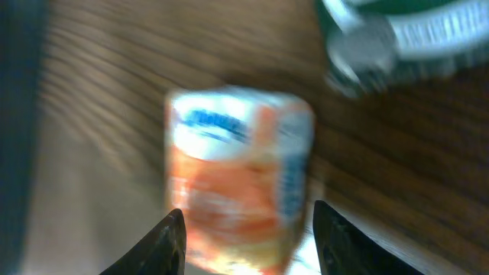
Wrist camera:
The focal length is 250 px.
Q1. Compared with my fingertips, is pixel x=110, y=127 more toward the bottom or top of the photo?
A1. top

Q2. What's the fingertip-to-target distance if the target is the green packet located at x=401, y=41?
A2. roughly 0.081 m

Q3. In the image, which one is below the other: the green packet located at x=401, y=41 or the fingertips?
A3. the fingertips

